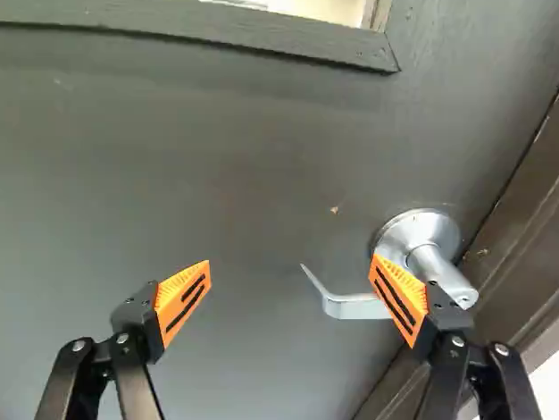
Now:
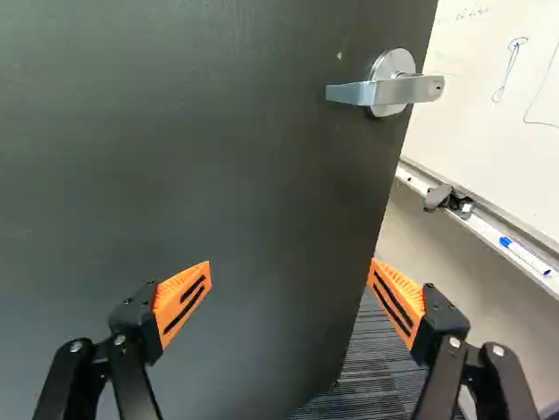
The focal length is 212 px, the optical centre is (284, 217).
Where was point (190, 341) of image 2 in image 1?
hidden
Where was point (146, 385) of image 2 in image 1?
on the gripper
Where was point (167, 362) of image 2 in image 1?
hidden
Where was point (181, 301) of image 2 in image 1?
on the gripper
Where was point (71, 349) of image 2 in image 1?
on the gripper
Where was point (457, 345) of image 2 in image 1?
on the gripper
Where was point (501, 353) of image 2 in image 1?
on the gripper
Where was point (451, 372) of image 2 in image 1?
on the gripper
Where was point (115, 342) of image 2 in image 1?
on the gripper
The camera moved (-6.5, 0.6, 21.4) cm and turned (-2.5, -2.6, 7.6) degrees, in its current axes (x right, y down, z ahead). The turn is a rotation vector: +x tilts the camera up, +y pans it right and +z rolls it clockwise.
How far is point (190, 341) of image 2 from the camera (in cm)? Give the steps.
Match in image 1: hidden, so can't triangulate
Estimated depth ≈ 35.9 cm
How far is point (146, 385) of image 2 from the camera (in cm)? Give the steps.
Match in image 1: it moves with the camera, so can't triangulate
Estimated depth ≈ 8.5 cm
